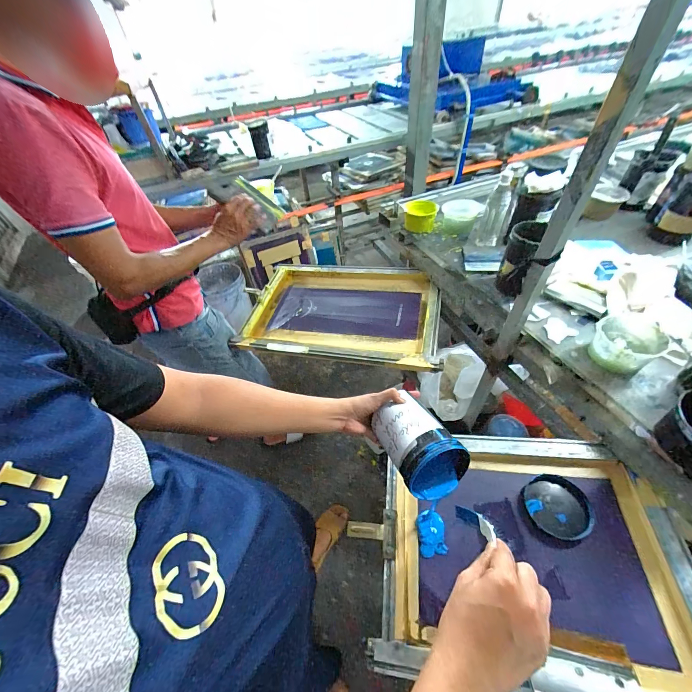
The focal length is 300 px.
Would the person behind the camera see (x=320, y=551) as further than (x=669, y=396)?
Yes

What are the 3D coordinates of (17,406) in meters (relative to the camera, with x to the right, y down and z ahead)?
(-0.202, 0.037, 0.186)

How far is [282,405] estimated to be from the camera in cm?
48.6

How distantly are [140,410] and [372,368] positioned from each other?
1.48m

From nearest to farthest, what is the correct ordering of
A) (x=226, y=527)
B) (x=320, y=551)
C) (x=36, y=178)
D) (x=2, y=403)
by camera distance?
(x=2, y=403) → (x=226, y=527) → (x=36, y=178) → (x=320, y=551)

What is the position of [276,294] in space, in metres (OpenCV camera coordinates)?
(-0.267, -0.198, 1.156)

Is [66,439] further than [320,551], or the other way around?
[320,551]

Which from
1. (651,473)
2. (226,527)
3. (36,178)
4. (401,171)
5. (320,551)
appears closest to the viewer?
(226,527)

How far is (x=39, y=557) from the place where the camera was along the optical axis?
171 millimetres

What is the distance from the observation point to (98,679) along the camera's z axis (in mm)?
160

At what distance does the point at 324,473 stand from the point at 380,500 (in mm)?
285

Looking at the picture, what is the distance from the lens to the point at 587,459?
619mm

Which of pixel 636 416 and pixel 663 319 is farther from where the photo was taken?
pixel 663 319

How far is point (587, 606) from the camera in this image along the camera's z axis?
0.50 meters

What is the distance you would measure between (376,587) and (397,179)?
271.5 cm

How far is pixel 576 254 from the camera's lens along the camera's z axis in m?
0.85

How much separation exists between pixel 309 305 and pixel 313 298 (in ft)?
0.16

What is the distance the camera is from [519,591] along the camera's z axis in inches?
10.74

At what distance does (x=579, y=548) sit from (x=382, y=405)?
445 millimetres

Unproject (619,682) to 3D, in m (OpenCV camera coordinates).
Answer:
(0.387, 0.475, 0.427)

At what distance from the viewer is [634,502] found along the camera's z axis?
22.09 inches

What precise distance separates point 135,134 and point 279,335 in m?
2.02

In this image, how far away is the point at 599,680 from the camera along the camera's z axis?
427 mm
